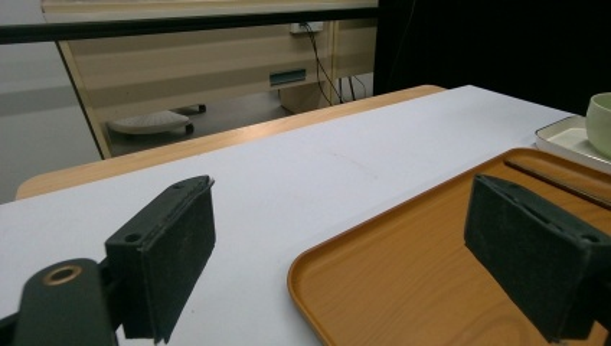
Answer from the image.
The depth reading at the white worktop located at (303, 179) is 14.2 in.
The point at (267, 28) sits 54.4 in from the camera.
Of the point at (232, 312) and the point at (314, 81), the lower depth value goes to the point at (232, 312).
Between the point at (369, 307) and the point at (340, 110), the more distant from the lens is the point at (340, 110).
